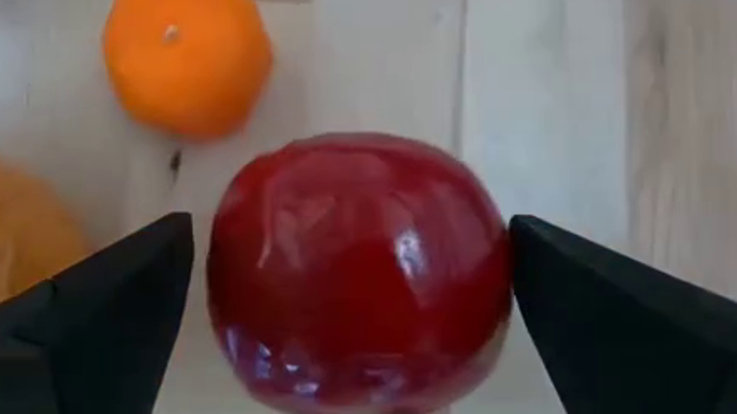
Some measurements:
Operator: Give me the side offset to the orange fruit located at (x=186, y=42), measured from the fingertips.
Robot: Left 36mm
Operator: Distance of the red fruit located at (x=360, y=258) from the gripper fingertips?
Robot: 28mm
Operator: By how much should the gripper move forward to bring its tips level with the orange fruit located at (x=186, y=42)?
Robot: 26mm
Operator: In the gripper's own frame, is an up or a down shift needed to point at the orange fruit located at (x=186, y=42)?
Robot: Up
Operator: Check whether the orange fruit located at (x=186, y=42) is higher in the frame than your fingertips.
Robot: Yes
